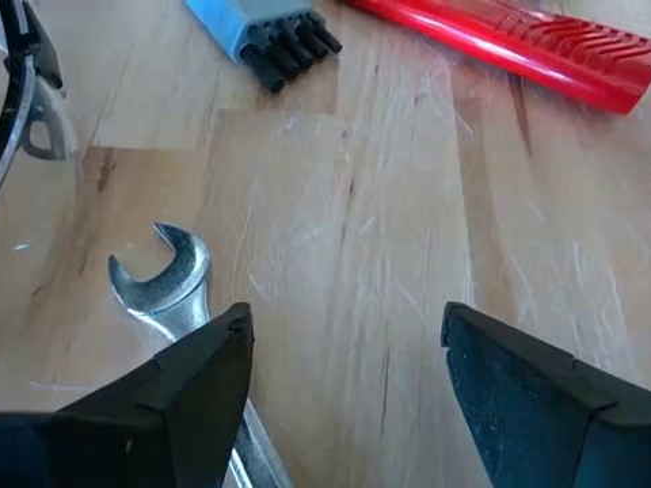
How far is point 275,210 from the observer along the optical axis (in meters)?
0.142

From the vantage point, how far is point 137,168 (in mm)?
148

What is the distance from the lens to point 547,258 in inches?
5.41

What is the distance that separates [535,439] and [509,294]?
0.216ft

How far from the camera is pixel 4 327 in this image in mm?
122

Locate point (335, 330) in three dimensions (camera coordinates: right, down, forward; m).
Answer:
(0.003, 0.024, 0.125)

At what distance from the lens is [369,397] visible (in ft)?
0.382

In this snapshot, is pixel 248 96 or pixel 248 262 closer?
pixel 248 262

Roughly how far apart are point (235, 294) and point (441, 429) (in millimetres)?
67

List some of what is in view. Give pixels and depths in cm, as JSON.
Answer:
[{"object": "silver wrench", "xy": [171, 277], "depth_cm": 12.7}]

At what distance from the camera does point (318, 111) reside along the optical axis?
0.533 feet

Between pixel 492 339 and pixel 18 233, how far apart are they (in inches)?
5.54

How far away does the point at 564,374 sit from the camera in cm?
6.9

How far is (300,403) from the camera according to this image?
11.5 cm

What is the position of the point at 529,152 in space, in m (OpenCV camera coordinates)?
(0.072, -0.032, 0.156)

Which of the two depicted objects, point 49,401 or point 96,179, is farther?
point 96,179

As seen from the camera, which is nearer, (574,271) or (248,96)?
(574,271)

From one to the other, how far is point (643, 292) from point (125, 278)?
155mm
